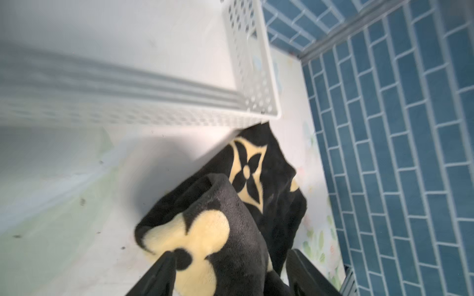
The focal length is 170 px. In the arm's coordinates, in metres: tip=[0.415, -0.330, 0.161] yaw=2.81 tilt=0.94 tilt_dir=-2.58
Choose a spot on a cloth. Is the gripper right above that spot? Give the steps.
Cloth: at (250, 161)
Where the gripper would land: (188, 229)
Gap right in the image ≈ 0.149 m
Gap up in the image ≈ 0.077 m
Image right, in the arm's axes = (cos(yaw), sin(yaw)) = (cos(2.81), sin(2.81)) = (-0.946, 0.326)
Image up, in the arm's axes = (-sin(yaw), cos(yaw)) = (-0.326, -0.946)
Move = gap right · image right + gap up · image up = 0.149 · (-0.946, 0.326) + 0.077 · (-0.326, -0.946) = (-0.166, -0.024) m
Target = tip + move = (0.415, -0.330) + (-0.166, -0.024) = (0.249, -0.354) m
Length of the move = √((-0.166)² + (-0.024)²) = 0.168 m
Lined up (within 0.02 m)? 0.168 ≥ 0.02, so no
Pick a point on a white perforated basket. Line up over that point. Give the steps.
White perforated basket: at (60, 88)
Where the gripper would land: (188, 229)
Gap right in the image ≈ -0.103 m
Gap up in the image ≈ 0.126 m
Image right, in the arm's axes = (cos(yaw), sin(yaw)) = (cos(2.81), sin(2.81)) = (-0.946, 0.326)
Image up, in the arm's axes = (-sin(yaw), cos(yaw)) = (-0.326, -0.946)
Move = gap right · image right + gap up · image up = -0.103 · (-0.946, 0.326) + 0.126 · (-0.326, -0.946) = (0.056, -0.153) m
Target = tip + move = (0.415, -0.330) + (0.056, -0.153) = (0.471, -0.483) m
Length of the move = √(0.056² + (-0.153)²) = 0.163 m
Lined up already (within 0.02 m)? 0.163 ≥ 0.02, so no
